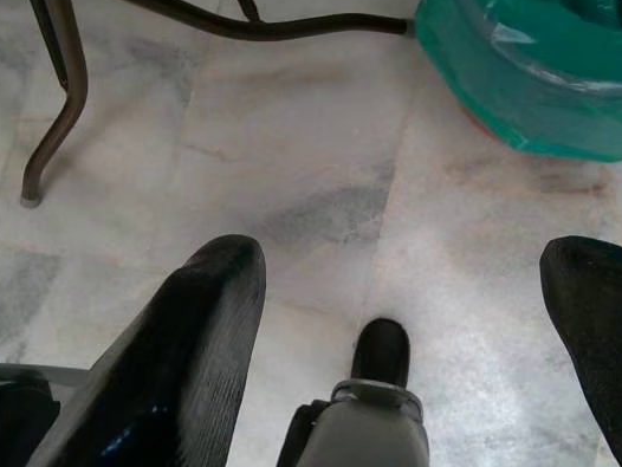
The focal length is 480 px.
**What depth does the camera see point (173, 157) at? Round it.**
~71 centimeters.

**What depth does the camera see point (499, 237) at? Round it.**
~62 centimeters.

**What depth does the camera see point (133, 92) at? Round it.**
~74 centimeters.

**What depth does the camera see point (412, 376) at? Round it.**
~62 centimeters.

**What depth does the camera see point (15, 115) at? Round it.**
~78 centimeters.

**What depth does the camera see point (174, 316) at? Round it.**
~7 centimeters.

